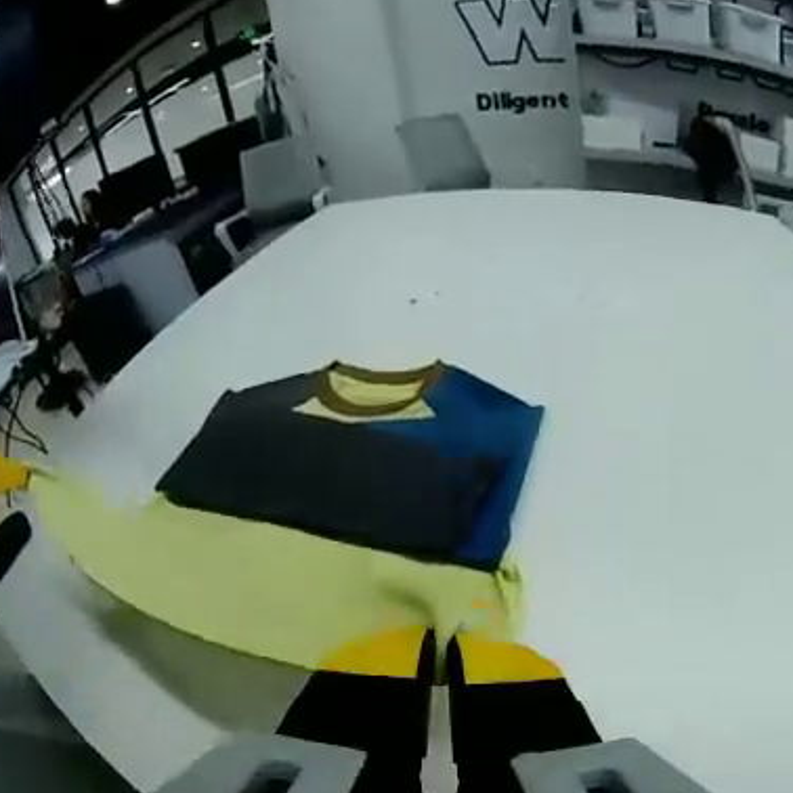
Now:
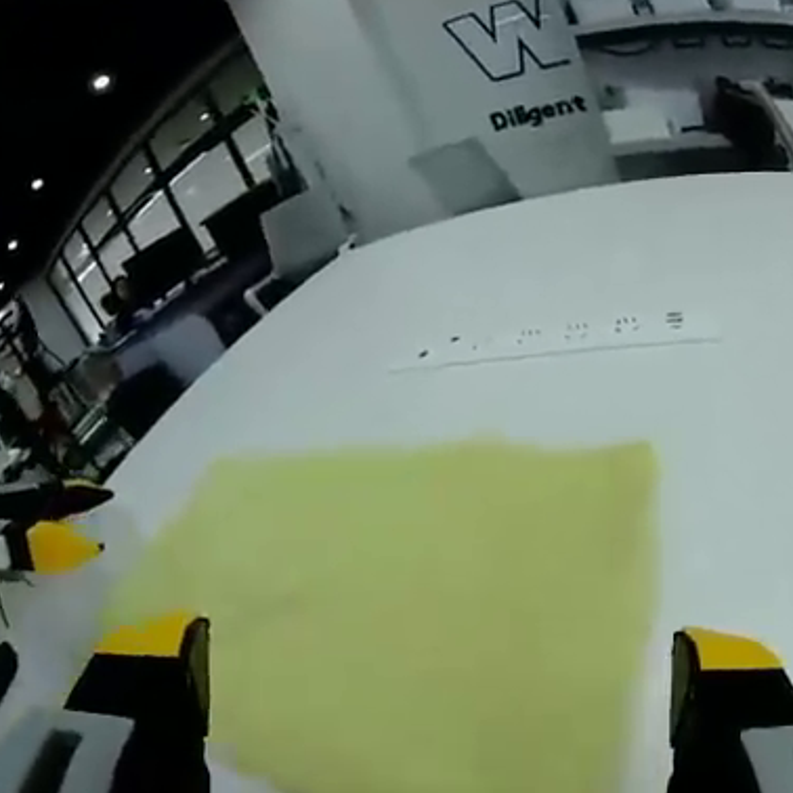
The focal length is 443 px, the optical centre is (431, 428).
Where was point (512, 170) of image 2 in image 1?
[487, 151]
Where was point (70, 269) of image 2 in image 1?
[34, 179]
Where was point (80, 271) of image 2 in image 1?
[44, 182]
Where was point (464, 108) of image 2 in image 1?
[454, 83]
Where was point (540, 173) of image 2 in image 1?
[512, 159]
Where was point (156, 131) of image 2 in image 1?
[147, 52]
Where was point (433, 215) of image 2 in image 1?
[405, 182]
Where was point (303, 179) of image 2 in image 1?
[287, 125]
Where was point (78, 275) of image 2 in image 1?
[41, 186]
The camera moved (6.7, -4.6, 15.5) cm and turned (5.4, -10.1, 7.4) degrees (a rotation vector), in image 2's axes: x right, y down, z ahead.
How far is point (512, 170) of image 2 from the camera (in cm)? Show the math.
Same point in image 1: (487, 151)
Lens distortion: too large to triangulate
Depth by eye ≈ 212.9 cm
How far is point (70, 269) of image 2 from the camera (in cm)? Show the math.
Same point in image 1: (34, 179)
Lens distortion: too large to triangulate
Depth by eye ≈ 409.2 cm
